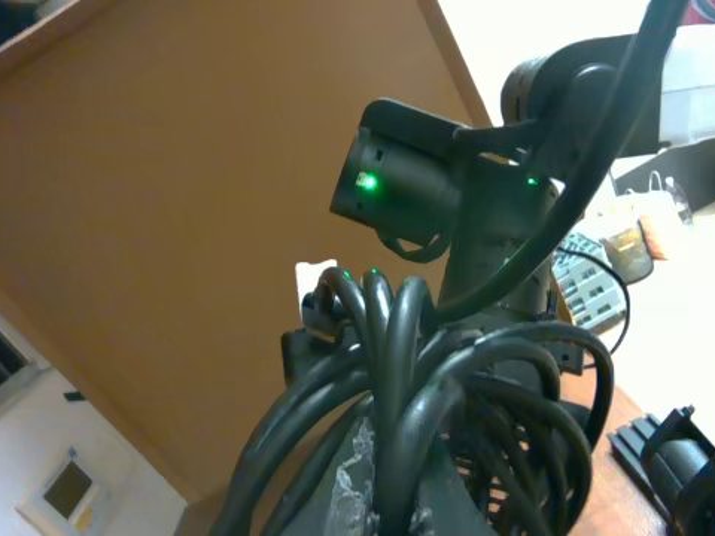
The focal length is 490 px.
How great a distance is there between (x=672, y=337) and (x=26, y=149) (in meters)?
2.19

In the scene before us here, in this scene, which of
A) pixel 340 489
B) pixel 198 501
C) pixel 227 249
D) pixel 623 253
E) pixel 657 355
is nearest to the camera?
pixel 340 489

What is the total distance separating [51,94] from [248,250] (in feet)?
1.21

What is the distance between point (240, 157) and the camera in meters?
0.80

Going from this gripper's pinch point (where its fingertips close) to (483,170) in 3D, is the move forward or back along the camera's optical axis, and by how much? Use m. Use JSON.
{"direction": "forward", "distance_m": 0.157}

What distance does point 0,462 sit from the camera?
2.404 ft

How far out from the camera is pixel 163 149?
79.3 cm

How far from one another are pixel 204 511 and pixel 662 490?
859mm

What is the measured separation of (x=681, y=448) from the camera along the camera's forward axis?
0.33 metres

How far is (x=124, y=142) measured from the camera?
790 mm

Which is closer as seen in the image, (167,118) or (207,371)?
(167,118)

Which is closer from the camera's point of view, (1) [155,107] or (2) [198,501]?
(1) [155,107]

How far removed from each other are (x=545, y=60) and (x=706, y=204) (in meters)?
3.04

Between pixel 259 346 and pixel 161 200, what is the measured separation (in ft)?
0.99

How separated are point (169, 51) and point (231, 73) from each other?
94mm

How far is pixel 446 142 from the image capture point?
25.0 cm

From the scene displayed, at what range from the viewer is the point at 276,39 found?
0.74 meters

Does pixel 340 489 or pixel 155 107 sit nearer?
pixel 340 489

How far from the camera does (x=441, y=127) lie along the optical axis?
0.25m

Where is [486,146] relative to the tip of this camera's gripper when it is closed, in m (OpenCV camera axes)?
(0.058, -0.096, 0.146)

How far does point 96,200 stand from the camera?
81.8 cm

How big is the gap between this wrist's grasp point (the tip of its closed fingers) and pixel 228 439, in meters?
0.96

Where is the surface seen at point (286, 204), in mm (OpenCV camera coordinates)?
(-115, -105, 822)

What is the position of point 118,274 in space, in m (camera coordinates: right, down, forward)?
(-0.403, 0.011, 0.860)

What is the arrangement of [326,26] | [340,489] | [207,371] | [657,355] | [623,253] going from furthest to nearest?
[623,253] > [657,355] > [207,371] > [326,26] > [340,489]

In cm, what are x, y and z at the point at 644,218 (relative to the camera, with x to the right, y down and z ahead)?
(150.2, -26.2, 239.4)

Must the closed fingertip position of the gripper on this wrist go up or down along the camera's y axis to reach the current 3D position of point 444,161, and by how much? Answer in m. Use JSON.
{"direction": "up", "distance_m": 0.090}
